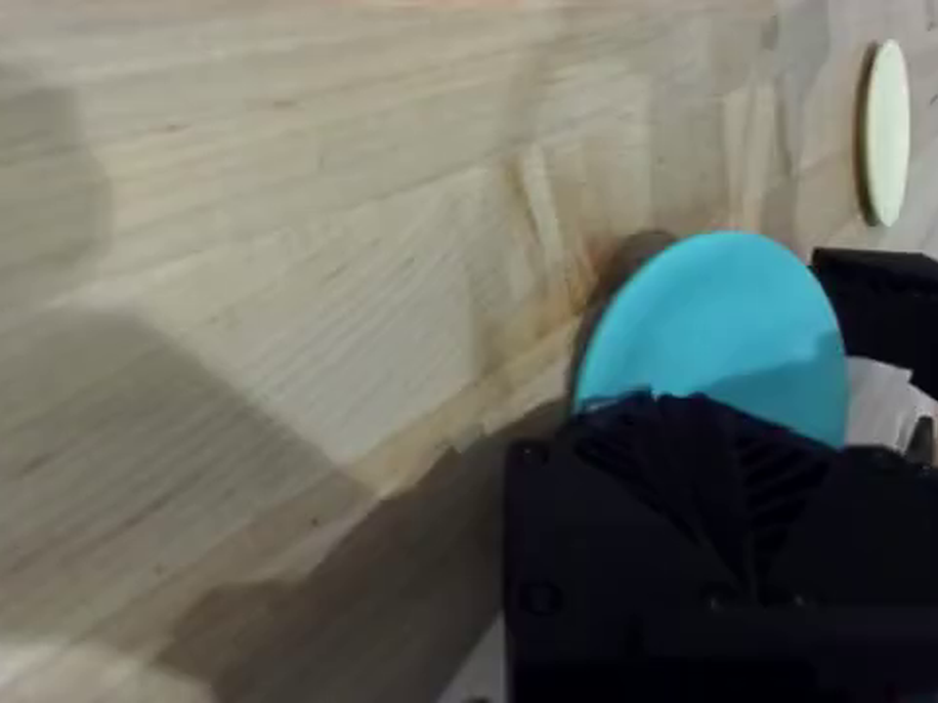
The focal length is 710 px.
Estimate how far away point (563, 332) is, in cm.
18.8
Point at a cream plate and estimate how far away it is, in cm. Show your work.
Position in the image: (884, 133)
Edge pixels: (886, 41), (886, 225)
Apparent size = 225 − 41 = 184 px
Real size ≈ 11.1 cm
Depth = focal length × real size ÷ apparent size = 710 × 11.1 ÷ 184 = 42.8 cm
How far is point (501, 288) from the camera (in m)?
0.169
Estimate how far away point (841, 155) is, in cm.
39.8
